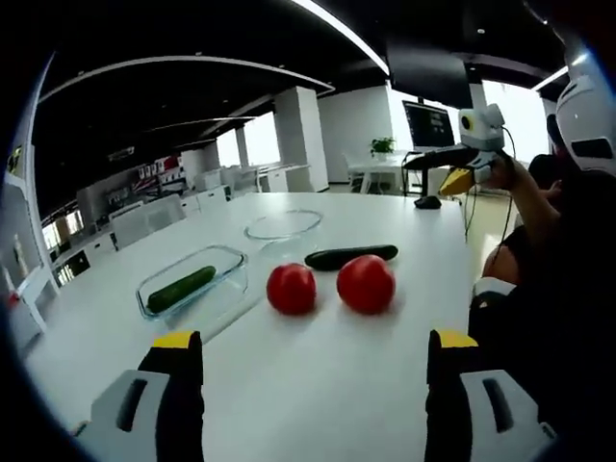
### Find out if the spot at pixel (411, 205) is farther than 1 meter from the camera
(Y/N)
N

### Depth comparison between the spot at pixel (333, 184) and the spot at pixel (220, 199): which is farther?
The spot at pixel (333, 184)

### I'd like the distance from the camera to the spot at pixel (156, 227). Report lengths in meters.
0.902 meters

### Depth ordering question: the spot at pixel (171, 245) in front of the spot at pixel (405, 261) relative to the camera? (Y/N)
N

